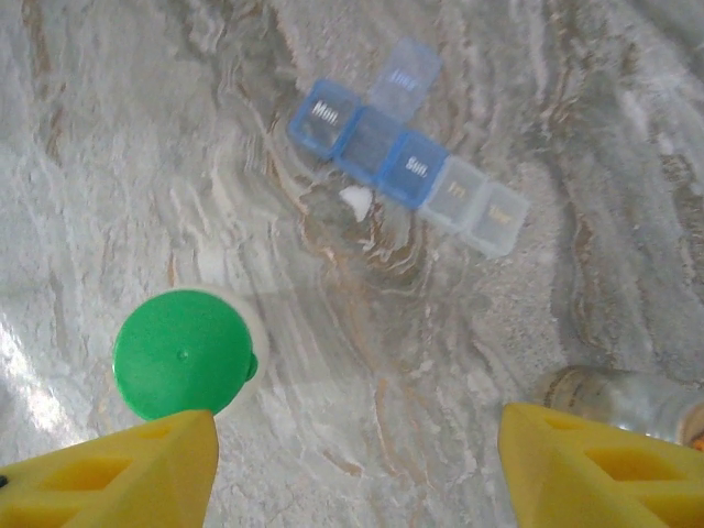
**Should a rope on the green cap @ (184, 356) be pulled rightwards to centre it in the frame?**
Yes

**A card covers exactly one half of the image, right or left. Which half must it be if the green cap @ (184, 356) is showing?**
Right

